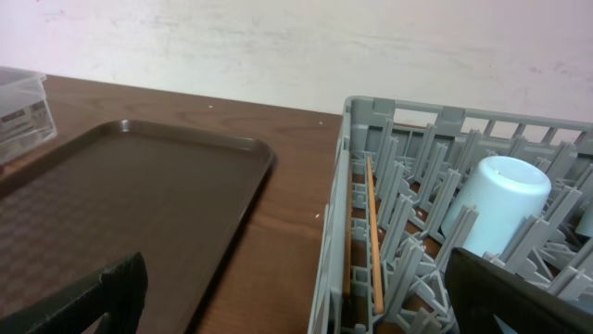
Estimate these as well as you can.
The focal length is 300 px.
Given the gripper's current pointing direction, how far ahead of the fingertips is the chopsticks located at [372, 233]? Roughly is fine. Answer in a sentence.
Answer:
That'd be 19cm.
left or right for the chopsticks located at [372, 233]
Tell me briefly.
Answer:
Right!
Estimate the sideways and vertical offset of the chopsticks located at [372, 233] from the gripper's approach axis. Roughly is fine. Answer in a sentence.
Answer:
It's 8cm right and 12cm down.
